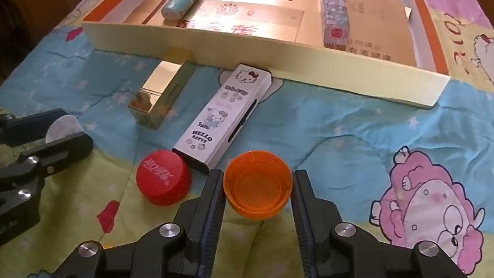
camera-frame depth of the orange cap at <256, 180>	11.4 centimeters
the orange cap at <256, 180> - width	2.9 centimeters
